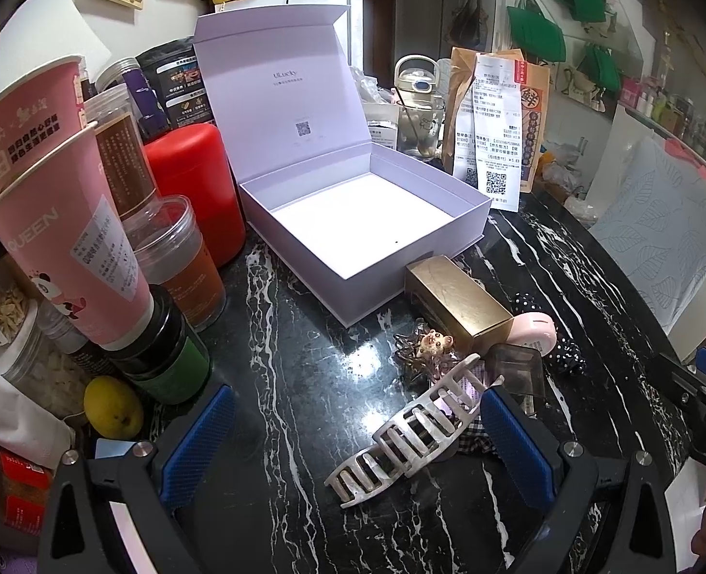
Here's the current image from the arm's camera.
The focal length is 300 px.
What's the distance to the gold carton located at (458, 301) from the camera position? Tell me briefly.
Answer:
Approximately 22.5 centimeters.
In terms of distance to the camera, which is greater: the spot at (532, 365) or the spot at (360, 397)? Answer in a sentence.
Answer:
It's the spot at (360, 397).
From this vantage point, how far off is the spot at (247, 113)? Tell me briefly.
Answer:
Somewhere near 31.8 centimeters.
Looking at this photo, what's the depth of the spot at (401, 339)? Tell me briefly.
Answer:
Somewhere near 23.0 centimeters.
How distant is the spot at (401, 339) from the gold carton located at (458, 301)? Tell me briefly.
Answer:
approx 5.5 centimeters
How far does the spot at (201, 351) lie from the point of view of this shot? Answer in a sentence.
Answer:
That's 21.8 centimeters.
